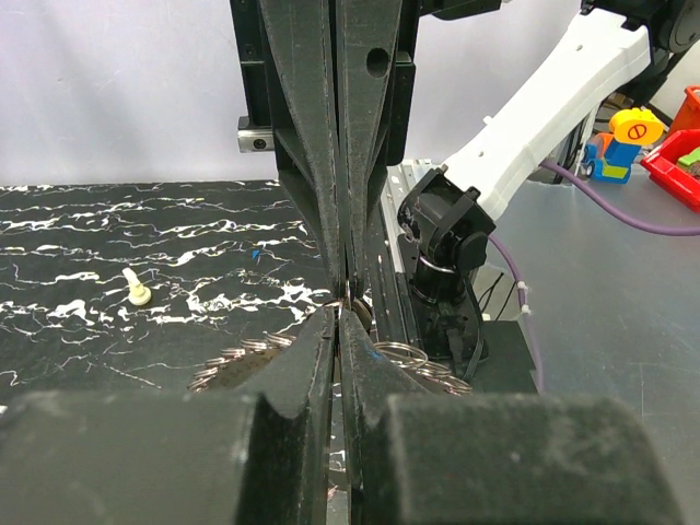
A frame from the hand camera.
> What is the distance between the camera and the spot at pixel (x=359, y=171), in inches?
Approximately 6 in.
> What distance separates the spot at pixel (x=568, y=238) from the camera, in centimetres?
Around 60 cm.
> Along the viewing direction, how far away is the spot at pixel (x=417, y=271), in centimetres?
49 cm.
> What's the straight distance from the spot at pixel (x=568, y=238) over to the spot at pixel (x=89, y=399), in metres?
roughly 0.66 m
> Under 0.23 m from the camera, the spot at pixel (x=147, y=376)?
No
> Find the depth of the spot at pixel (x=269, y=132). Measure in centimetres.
The spot at pixel (x=269, y=132) sits about 20 cm away.
